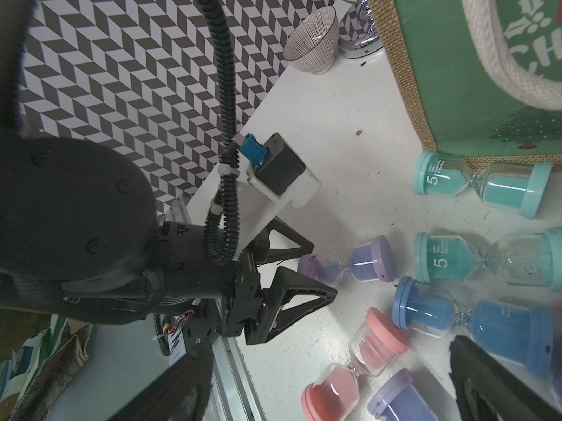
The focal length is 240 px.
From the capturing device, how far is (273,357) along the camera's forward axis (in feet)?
0.934

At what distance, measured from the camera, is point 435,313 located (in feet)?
0.569

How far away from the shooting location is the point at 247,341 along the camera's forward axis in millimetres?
199

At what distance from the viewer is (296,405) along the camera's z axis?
24.4 centimetres

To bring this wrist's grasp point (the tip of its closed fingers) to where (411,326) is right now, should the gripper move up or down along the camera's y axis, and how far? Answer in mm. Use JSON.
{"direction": "down", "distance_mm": 39}

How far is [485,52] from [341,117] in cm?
29.4

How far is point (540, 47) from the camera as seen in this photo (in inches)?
4.52

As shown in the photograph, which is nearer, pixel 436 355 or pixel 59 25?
pixel 436 355

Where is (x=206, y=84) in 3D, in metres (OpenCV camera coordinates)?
(-0.163, -0.266, 0.574)

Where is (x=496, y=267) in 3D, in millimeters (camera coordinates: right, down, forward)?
(179, 44, 170)

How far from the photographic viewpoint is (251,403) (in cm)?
27.8

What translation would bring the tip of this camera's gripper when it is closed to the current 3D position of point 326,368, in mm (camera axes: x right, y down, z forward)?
(27, 91, 130)

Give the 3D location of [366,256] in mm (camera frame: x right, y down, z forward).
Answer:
(90, 45, 232)

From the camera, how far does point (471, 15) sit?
107mm

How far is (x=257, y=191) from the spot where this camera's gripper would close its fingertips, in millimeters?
124

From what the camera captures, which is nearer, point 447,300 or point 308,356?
point 447,300

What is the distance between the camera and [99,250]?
0.115m

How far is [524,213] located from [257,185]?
218 millimetres

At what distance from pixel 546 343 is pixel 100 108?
705mm

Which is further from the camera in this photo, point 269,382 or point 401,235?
point 269,382

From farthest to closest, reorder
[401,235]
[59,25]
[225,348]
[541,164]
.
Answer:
[59,25], [225,348], [401,235], [541,164]

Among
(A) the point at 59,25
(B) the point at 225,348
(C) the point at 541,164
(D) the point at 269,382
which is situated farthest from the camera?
(A) the point at 59,25

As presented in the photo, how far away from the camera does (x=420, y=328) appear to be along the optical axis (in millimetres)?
182

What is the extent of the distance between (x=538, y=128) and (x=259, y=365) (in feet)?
1.173

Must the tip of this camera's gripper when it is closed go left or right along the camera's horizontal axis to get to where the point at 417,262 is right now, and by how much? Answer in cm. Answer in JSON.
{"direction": "right", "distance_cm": 10.3}

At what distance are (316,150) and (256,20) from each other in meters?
0.348

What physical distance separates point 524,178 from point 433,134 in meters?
0.082
